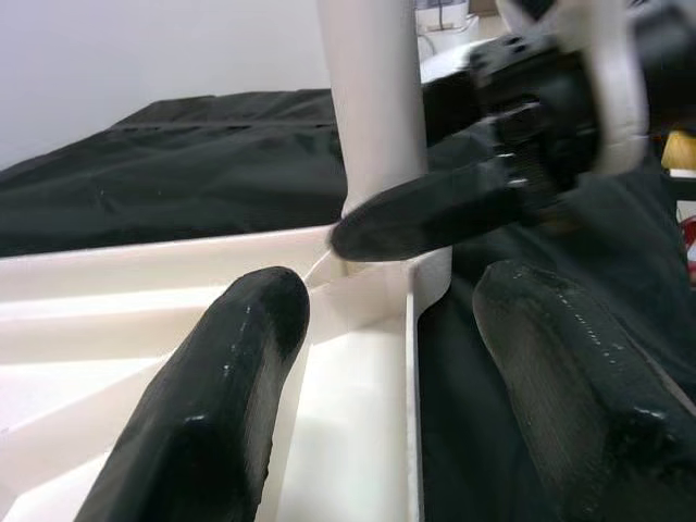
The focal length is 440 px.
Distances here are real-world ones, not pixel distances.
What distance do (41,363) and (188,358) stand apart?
0.662ft

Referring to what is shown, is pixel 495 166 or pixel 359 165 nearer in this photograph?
pixel 495 166

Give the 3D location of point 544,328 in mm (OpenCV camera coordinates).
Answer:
(30, 11, 69)

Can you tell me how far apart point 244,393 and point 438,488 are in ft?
0.368

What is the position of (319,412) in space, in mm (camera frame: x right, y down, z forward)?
(-12, 57, 165)

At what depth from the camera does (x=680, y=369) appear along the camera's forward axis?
172 mm

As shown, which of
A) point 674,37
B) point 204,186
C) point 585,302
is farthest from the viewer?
point 204,186

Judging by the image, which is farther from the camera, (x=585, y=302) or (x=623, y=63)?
(x=623, y=63)

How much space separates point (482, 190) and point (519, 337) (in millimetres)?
76

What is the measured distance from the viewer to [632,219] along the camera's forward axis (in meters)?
0.245

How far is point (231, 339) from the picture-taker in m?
0.066

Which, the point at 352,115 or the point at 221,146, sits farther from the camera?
the point at 221,146

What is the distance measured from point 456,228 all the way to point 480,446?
0.256 feet

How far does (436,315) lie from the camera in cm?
20.9

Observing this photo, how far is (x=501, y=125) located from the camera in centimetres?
14.8

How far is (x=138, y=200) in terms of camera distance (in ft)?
1.079

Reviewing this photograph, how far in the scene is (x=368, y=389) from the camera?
0.168 meters

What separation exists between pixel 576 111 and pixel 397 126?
2.56 inches

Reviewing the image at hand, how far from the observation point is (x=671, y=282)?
8.09 inches

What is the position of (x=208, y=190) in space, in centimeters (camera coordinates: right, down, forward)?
(-10.5, -5.0, 32.7)

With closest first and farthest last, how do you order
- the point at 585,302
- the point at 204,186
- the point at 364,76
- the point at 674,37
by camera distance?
1. the point at 585,302
2. the point at 674,37
3. the point at 364,76
4. the point at 204,186

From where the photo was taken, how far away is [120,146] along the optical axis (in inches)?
17.08

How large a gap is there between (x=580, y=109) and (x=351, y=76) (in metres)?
0.082
